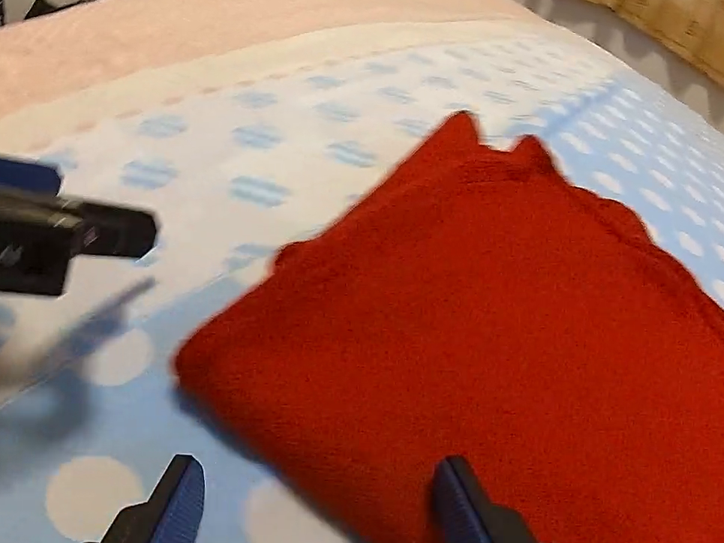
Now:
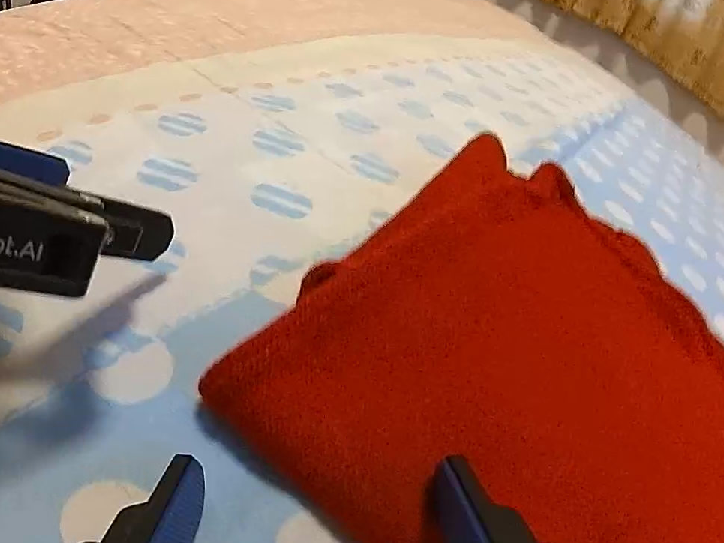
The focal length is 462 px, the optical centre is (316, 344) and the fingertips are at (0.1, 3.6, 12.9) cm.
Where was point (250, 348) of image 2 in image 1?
[218, 325]
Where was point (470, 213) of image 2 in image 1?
[443, 187]
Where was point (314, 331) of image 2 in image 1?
[284, 308]
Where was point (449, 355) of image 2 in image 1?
[425, 329]
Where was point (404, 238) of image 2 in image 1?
[374, 214]
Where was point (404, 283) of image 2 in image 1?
[375, 258]
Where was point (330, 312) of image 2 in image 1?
[299, 289]
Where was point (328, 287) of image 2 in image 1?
[296, 264]
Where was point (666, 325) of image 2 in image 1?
[658, 292]
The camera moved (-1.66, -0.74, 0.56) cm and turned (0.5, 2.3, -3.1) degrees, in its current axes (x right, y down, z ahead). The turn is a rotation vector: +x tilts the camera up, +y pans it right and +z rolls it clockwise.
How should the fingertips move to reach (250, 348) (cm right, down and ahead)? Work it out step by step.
Same point in image 1: (218, 325)
Lens distortion: small
Corrected for the turn = (218, 325) rotated by (-0.5, -2.3, 3.1) degrees = (200, 323)
Shift in x = 200 − 250 = -50 px
Pixels from centre = 200 − 316 = -116 px
Depth = (focal length × move right − pixels from centre × move ahead) ÷ shift = (462 × (-1.66) − (-116) × 0.56) ÷ (-50) = (-766.92 − (-64.96)) ÷ (-50) = -701.96 ÷ (-50) = 14.0 cm
Right of the camera = (x − centre x) × depth ÷ focal length = (250 − 316) × 14.0 ÷ 462 = -2.0 cm
Down from the camera = (y − centre y) × depth ÷ focal length = (348 − 344) × 14.0 ÷ 462 = 0.1 cm
From the fingertips = (right, down, depth) − fingertips = (-2.0, 0.1, 14.0) − (0.1, 3.6, 12.9) = (-2.1, -3.5, 1.1) cm
If I closed now, would that point be between the fingertips? no
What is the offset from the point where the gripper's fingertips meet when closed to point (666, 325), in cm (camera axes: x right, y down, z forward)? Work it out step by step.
Same point in image 1: (658, 292)
Lens distortion: too large to triangulate
Estimated depth ≈ 21.9 cm
Right of the camera ≈ 21.1 cm
Down from the camera ≈ -1.1 cm
From the fingertips = (right, down, depth) − fingertips = (21.1, -1.1, 21.9) − (0.1, 3.6, 12.9) = (21.0, -4.7, 9.0) cm
If I closed now, would that point be between the fingertips? no
